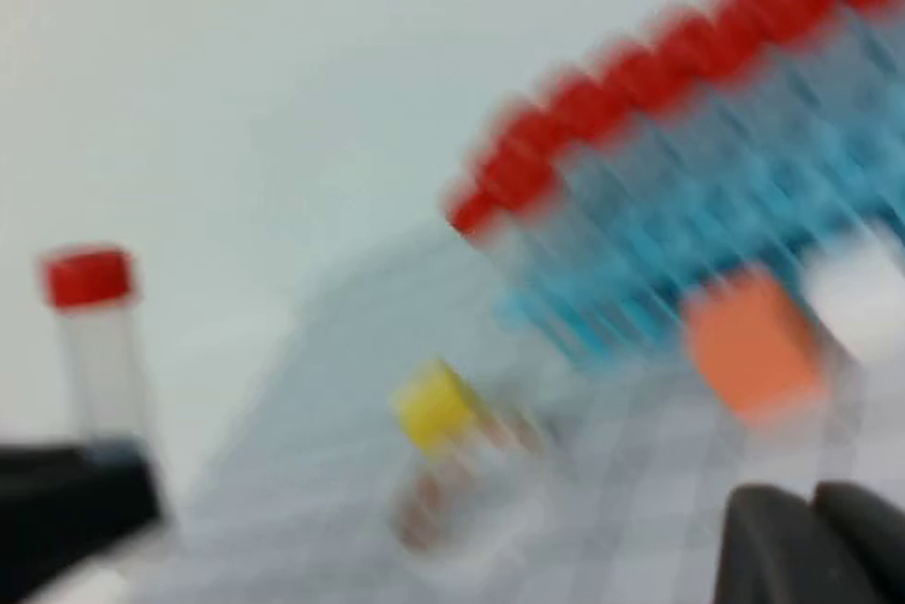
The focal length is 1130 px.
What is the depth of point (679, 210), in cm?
49.0
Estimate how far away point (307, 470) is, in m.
0.671
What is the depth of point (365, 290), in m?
0.824
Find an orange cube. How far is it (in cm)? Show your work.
Position in the image: (752, 343)
Opposite edges: (725, 284), (784, 413)
Span in the image = √((784 - 725)² + (413 - 284)²) = 142 px
Actual span ≈ 5.3 cm
Depth = focal length × actual span / span in the image = 1130 × 5.3 / 142 = 42.2 cm
